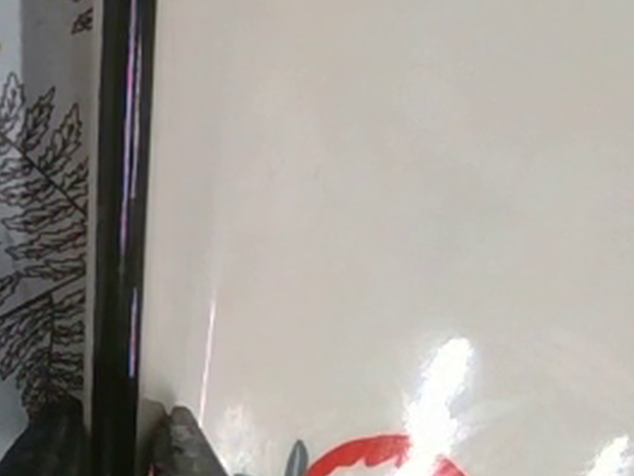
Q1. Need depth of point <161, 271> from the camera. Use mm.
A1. 139 mm

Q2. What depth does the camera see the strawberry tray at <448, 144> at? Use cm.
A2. 16.0 cm

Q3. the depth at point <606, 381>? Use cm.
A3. 21.3 cm

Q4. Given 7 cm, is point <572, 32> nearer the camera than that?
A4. no

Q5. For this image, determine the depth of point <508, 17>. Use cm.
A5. 15.6 cm

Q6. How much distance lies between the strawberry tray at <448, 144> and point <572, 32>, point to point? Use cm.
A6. 2.5 cm

